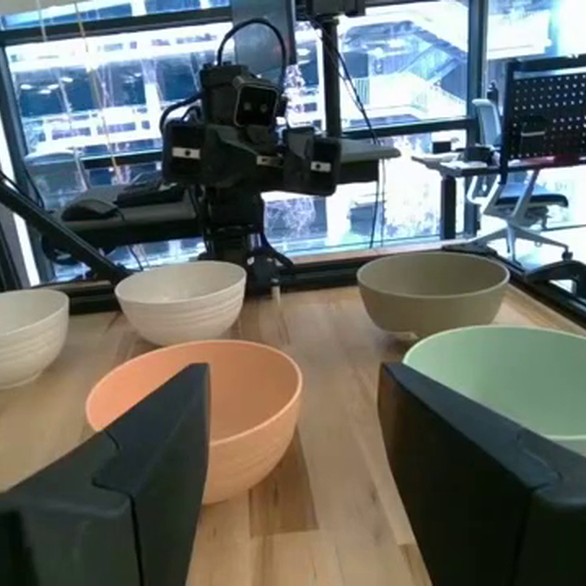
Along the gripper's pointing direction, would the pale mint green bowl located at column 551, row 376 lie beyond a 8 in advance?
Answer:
yes
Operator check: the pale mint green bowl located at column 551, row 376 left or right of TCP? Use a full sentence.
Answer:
From the hand's current position, the pale mint green bowl located at column 551, row 376 is to the right.
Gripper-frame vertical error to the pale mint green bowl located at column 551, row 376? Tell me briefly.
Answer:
It's 5.4 in down in the gripper's frame.
